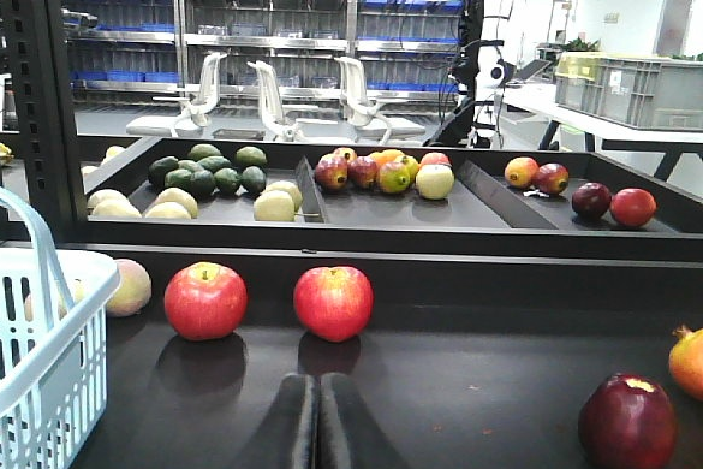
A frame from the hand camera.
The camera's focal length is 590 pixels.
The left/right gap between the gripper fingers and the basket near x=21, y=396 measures 17.6 cm left.
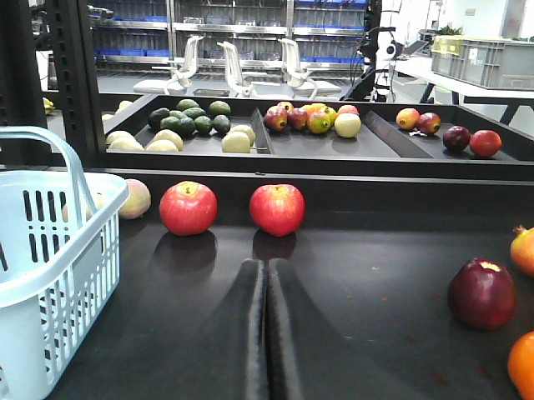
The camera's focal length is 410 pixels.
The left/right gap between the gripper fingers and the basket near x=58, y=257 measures 18.0 cm left.
